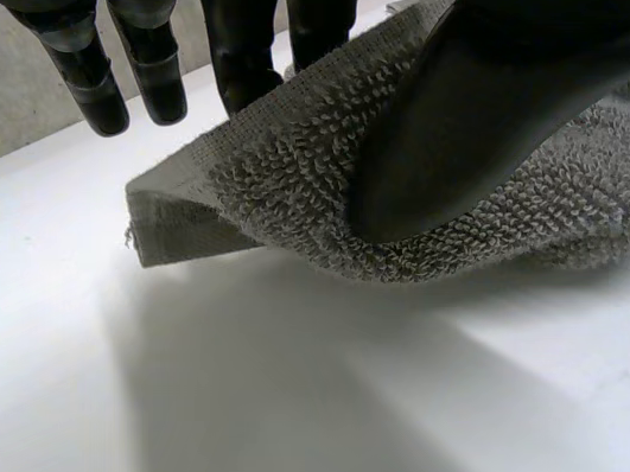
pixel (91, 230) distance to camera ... 27.1 cm
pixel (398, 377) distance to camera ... 13.1 cm
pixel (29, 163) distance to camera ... 48.3 cm
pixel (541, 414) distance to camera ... 11.2 cm
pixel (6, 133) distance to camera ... 58.2 cm
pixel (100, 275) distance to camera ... 22.3 cm
